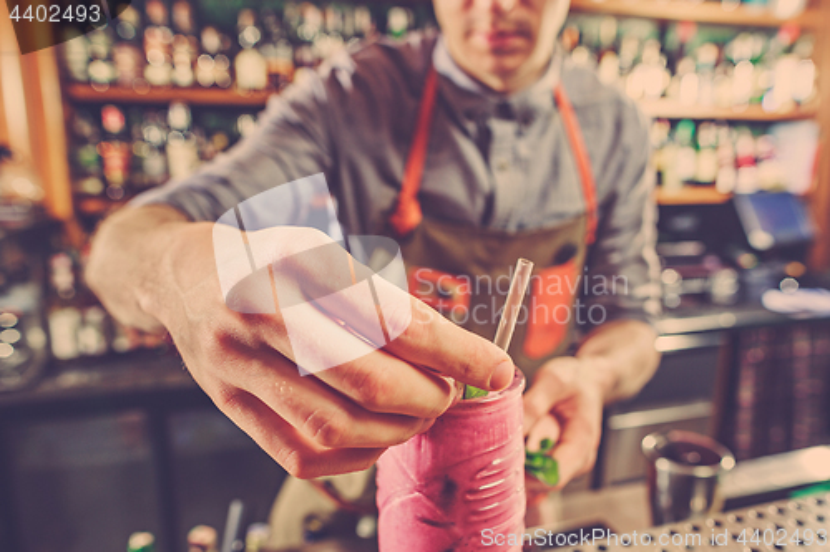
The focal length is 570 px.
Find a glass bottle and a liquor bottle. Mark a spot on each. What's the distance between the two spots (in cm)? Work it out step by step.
Glass bottle: at (115, 151), depth ≈ 145.9 cm
Liquor bottle: at (63, 309), depth ≈ 136.3 cm
Gap in the image plane ≈ 40.2 cm
Depth gap = 145.9 − 136.3 = 9.6 cm
Total distance = √(gap in the image plane² + depth gap²) = √(40.2² + 9.6²) = 41.3 cm
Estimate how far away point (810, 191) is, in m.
2.001
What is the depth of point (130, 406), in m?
1.235
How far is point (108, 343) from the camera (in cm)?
137.1
